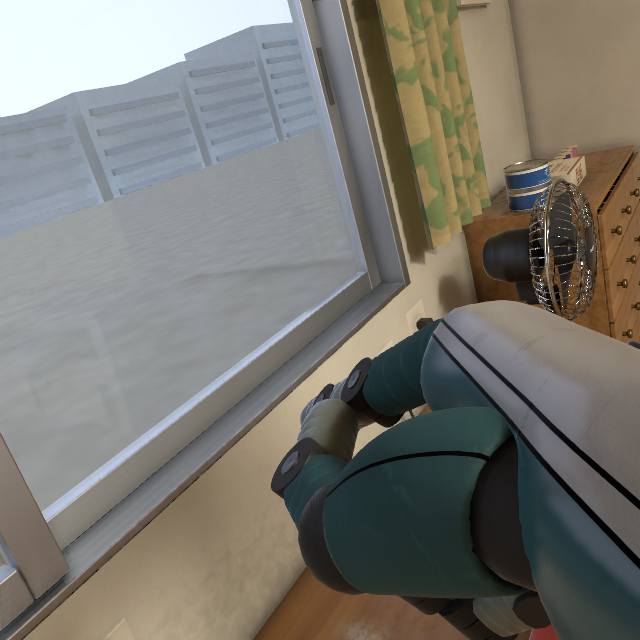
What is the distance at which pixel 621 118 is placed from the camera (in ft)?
5.881

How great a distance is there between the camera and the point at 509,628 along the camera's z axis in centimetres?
12.9

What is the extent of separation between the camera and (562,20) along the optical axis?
5.793 feet

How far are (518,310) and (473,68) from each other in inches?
63.88

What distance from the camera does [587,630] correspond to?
0.064m

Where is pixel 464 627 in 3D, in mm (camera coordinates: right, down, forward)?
(32, 69, 134)

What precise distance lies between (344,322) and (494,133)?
0.909m

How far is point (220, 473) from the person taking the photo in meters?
0.779

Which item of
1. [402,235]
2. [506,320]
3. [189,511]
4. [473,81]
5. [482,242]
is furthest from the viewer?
[473,81]

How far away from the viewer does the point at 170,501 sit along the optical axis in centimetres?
71.1

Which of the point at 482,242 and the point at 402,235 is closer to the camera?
the point at 402,235

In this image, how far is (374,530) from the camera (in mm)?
98

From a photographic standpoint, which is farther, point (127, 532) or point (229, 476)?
point (229, 476)

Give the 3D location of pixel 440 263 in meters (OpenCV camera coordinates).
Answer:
(0.272, -0.128, 1.360)

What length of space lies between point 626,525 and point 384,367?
102mm

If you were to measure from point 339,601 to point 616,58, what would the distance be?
5.497ft

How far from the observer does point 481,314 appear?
0.401 feet

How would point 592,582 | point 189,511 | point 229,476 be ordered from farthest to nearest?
point 229,476 → point 189,511 → point 592,582

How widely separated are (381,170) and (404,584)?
1.105m

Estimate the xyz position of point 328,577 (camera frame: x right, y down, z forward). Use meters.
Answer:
(0.002, 0.050, 0.116)

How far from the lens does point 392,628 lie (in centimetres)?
76.9

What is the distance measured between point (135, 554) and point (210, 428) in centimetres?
20.9

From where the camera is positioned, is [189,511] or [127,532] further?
[189,511]
